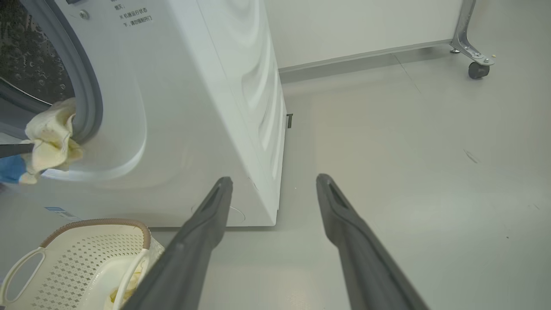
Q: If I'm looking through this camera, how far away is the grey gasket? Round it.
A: 26cm
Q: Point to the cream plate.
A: not found
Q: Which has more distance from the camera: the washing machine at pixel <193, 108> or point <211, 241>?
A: the washing machine at pixel <193, 108>
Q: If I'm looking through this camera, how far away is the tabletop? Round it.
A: no tabletop in this image
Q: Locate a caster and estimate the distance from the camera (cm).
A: <473, 64>, 67cm
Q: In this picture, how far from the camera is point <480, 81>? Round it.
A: 66cm
